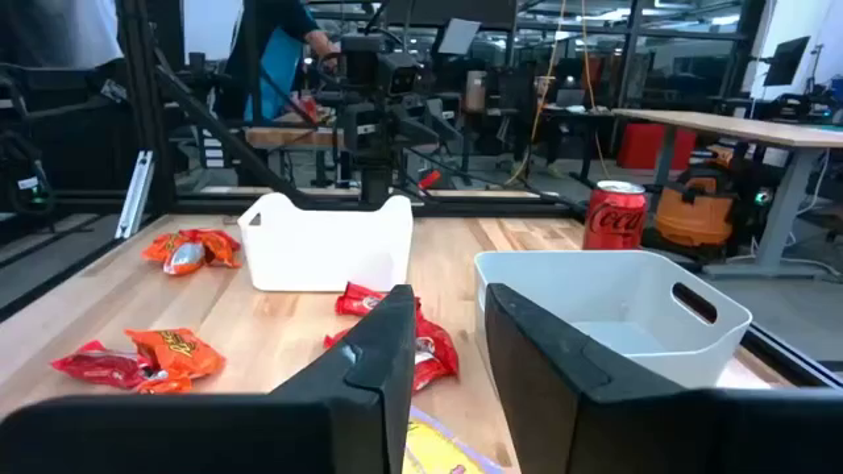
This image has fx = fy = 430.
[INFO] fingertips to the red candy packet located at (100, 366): 353 millimeters
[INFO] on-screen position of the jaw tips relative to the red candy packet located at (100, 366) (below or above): above
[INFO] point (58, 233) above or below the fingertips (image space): above
